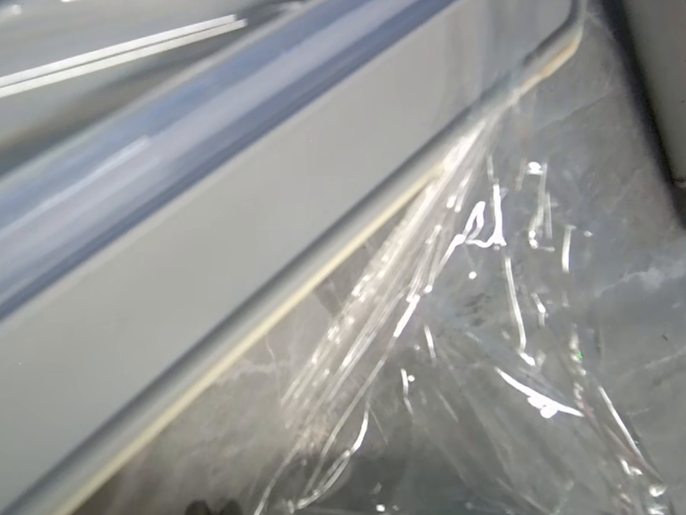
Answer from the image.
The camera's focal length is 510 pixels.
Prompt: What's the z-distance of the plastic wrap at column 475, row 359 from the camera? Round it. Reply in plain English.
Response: The plastic wrap at column 475, row 359 lies at roughly 17 cm from the camera.

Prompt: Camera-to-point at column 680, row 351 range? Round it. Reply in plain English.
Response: In camera coordinates, the point at column 680, row 351 has a depth of 24 cm.

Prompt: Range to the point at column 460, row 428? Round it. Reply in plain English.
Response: Seen from the camera, the point at column 460, row 428 lies at a depth of 17 cm.

